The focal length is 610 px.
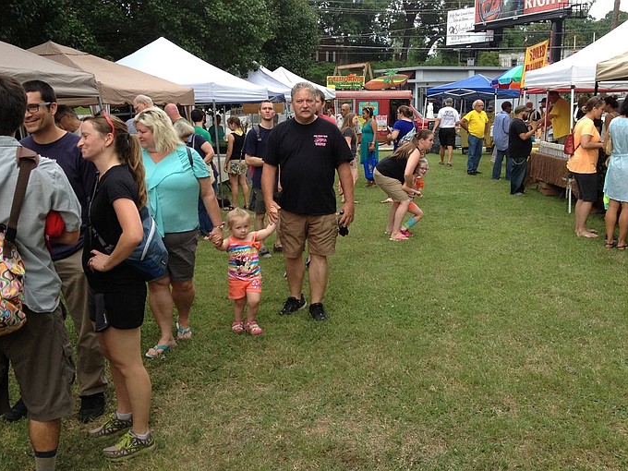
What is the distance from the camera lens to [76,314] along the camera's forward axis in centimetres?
374

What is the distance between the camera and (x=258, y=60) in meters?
24.0

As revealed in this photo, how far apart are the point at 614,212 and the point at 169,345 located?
221 inches

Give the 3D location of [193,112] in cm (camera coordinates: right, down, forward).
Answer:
(-205, -210, 1048)

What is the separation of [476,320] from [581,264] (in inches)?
93.1

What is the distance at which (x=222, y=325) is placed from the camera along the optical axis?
5273mm

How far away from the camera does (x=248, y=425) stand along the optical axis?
363 cm

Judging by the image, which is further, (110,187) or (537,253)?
(537,253)

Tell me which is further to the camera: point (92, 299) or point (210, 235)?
point (210, 235)

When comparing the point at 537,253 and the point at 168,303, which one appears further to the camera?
the point at 537,253

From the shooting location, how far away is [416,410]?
3.69 metres

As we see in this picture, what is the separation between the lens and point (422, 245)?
26.2 ft

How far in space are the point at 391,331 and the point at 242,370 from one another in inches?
51.2

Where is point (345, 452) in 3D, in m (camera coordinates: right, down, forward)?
(0.17, 1.17, 3.29)

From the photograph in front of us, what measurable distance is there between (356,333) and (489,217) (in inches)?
222

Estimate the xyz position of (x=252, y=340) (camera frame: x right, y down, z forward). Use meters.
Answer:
(-0.49, 0.84, 4.90)

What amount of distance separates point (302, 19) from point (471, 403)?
3225 centimetres

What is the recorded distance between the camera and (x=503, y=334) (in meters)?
4.82

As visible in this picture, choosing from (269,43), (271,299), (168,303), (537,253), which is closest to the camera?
(168,303)

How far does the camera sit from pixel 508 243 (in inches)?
314

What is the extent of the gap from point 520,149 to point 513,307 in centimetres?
777

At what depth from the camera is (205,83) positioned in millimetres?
12129

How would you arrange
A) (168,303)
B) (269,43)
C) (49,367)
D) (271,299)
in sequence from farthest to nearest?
(269,43) > (271,299) > (168,303) > (49,367)
